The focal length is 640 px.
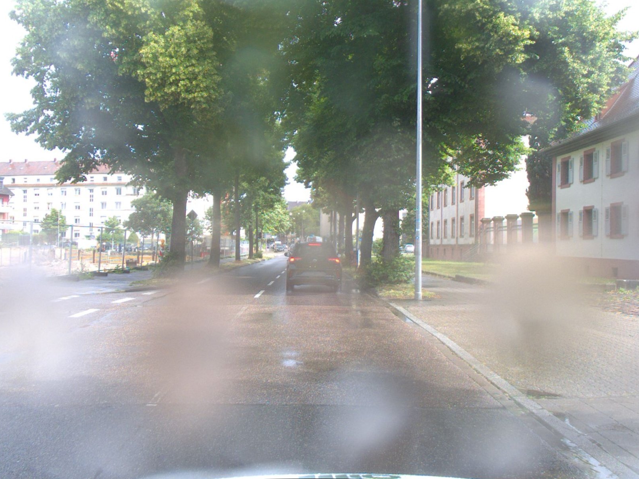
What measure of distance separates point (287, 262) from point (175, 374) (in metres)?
12.5

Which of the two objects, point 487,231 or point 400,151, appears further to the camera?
point 487,231

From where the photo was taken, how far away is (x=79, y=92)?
22947mm

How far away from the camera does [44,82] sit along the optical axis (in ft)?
86.2

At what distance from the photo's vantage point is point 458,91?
68.4 feet

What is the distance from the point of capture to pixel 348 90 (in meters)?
22.7

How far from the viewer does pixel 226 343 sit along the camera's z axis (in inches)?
368

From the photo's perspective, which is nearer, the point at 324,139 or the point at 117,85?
the point at 117,85

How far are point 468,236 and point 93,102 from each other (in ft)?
146

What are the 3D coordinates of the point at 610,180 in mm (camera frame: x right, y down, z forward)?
(14712, -2840, 32693)

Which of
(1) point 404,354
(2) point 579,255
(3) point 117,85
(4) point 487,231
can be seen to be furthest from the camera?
(4) point 487,231

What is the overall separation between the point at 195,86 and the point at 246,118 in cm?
1584

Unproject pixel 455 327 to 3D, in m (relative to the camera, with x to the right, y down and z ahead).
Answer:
(2.30, 1.42, 10.97)

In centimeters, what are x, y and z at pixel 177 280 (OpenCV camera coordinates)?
(-556, 154, 2519)

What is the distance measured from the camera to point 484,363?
8.03 m

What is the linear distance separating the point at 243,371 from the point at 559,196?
35739 millimetres

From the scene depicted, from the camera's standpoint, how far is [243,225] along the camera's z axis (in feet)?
205

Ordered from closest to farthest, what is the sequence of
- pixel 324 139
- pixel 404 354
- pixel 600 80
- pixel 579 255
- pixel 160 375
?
pixel 160 375, pixel 404 354, pixel 600 80, pixel 579 255, pixel 324 139

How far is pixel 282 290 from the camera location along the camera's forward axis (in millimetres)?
20012

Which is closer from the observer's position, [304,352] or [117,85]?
[304,352]

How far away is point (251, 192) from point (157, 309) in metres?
47.9

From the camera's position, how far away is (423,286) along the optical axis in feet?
69.1

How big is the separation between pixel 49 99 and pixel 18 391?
906 inches
